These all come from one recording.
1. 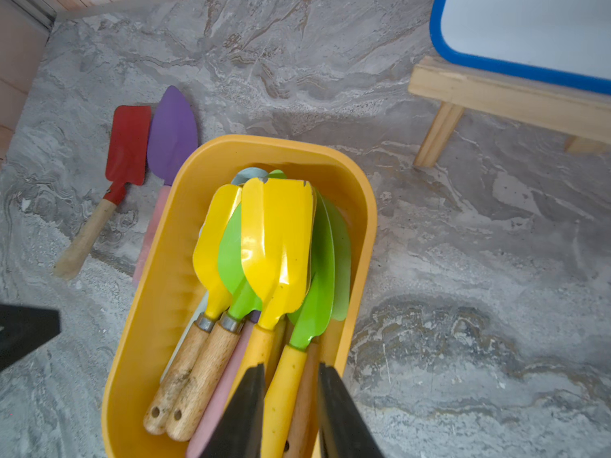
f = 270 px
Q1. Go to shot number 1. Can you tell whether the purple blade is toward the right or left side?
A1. Left.

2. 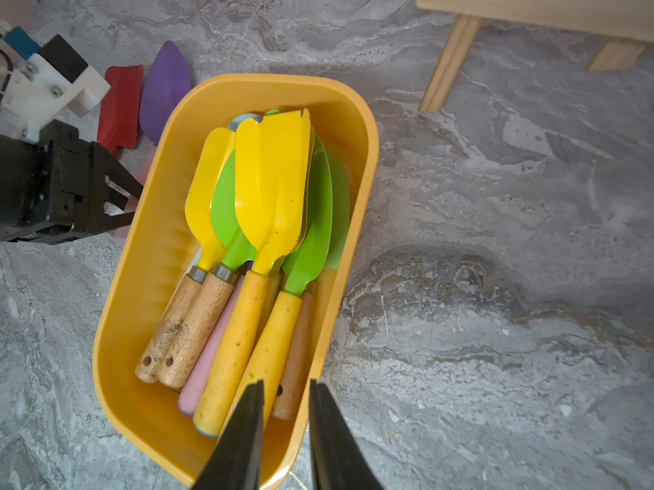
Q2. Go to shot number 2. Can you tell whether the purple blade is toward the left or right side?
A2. Left.

